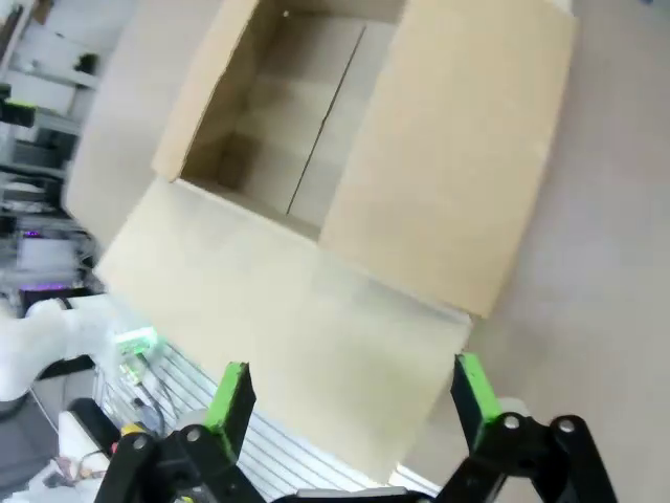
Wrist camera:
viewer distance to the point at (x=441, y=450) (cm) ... 35
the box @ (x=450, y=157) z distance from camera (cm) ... 23
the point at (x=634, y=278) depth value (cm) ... 28
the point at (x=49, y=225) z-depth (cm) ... 164
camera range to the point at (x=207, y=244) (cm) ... 32
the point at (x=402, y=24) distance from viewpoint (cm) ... 22
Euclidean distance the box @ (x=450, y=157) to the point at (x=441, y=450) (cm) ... 29
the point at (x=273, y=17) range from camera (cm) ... 40
